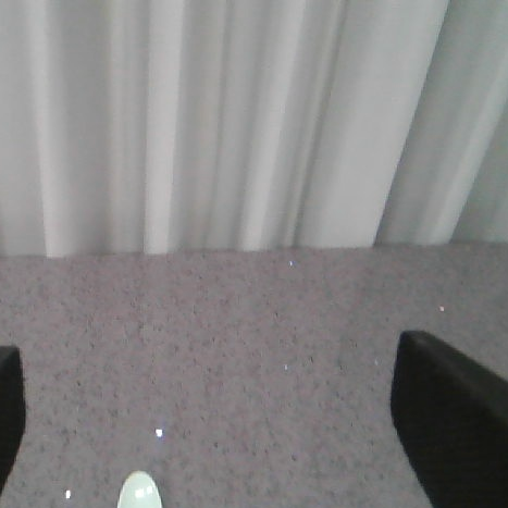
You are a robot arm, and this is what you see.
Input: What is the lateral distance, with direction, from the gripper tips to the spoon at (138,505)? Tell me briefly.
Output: Maybe 4.4 centimeters left.
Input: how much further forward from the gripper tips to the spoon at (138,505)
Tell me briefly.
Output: Around 19.8 centimeters forward.
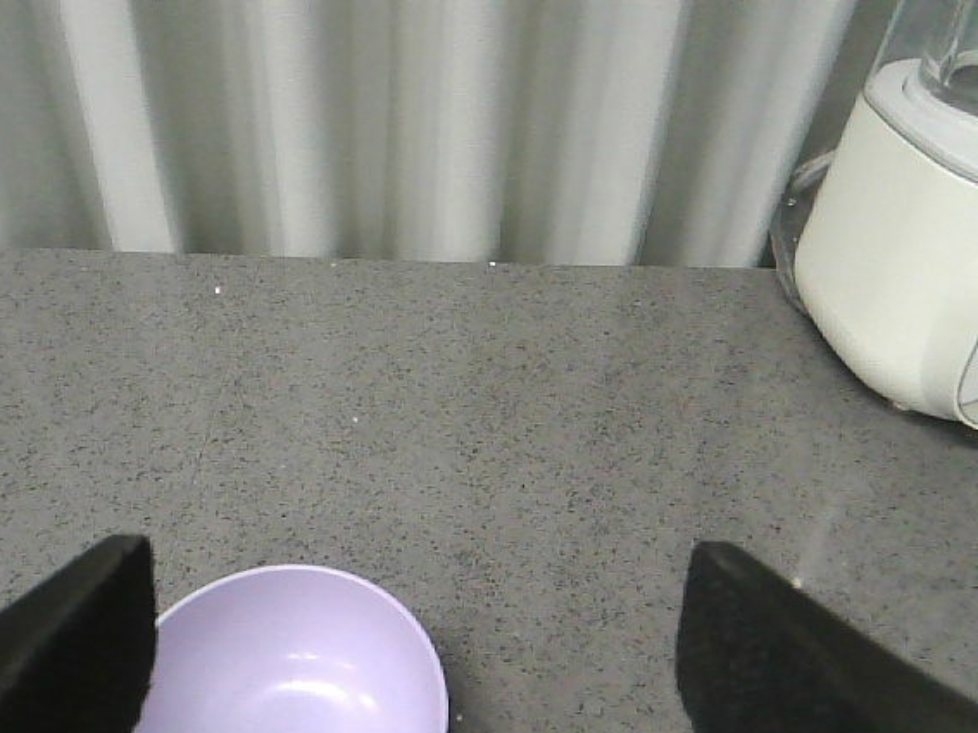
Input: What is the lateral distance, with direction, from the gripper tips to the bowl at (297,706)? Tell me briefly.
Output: Maybe 5.5 centimeters left.
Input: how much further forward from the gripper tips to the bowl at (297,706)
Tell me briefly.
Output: Around 20.5 centimeters forward.
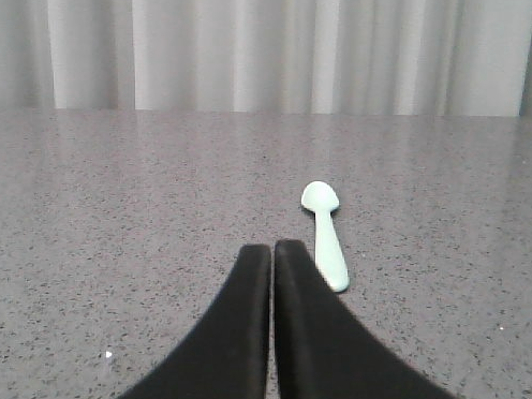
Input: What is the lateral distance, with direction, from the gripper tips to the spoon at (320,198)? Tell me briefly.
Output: Maybe 5.2 centimeters right.
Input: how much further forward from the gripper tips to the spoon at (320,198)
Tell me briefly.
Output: Around 31.2 centimeters forward.
